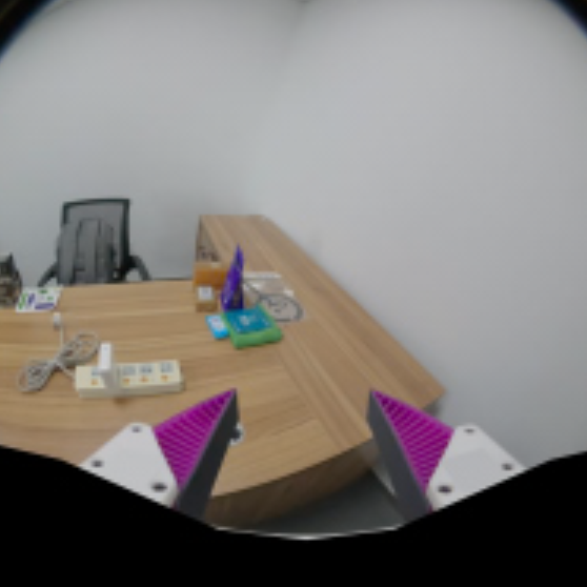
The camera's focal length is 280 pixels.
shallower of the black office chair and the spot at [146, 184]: The black office chair.
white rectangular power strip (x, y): [137, 373]
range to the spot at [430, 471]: 7 cm.
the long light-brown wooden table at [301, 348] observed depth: 79 cm.
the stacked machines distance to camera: Not in this picture.
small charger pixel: [108, 358]
